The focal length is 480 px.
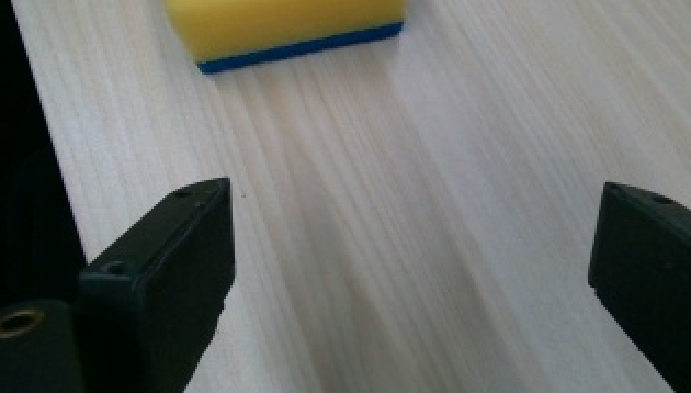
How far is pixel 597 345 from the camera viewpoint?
0.135 metres

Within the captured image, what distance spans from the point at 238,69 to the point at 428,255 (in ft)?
0.286

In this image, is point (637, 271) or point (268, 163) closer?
point (637, 271)

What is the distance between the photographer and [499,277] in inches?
5.54

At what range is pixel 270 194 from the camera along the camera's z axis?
5.86 inches

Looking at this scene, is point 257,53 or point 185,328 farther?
point 257,53

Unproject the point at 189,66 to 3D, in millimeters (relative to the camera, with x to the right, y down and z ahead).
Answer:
(-52, -44, 160)

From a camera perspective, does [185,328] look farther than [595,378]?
No

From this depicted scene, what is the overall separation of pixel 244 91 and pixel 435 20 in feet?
0.230

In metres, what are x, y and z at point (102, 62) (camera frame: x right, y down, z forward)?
(-0.081, -0.045, 0.160)

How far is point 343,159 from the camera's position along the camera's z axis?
0.151 metres

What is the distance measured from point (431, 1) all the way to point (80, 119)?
4.90 inches

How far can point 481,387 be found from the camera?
13.4 centimetres

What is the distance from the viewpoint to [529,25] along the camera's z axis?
16.1 centimetres

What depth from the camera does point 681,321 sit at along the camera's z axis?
7.0 cm

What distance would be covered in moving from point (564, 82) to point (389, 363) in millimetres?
107

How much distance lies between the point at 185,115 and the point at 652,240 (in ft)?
0.438

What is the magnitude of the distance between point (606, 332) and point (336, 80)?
4.43 inches

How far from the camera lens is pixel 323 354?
0.137m

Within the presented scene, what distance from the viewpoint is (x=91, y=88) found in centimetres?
15.8

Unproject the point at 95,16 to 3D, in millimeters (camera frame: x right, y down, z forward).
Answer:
(-87, -62, 165)
